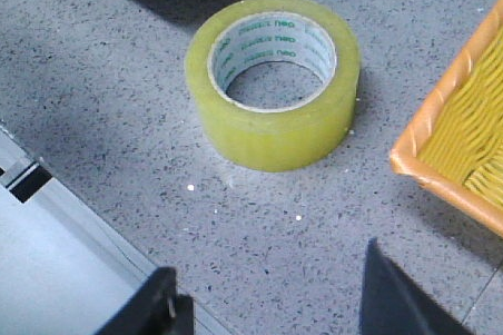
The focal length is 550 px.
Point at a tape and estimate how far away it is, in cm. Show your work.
Pixel: (255, 31)
Edges: (188, 83), (356, 83)
Size in the image = 356 − 188 = 168 px
Physical size ≈ 10.4 cm
Depth = focal length × physical size / size in the image = 550 × 10.4 / 168 = 34.0 cm
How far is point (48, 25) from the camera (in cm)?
44.0
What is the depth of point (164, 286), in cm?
10.1
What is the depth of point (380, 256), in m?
0.108
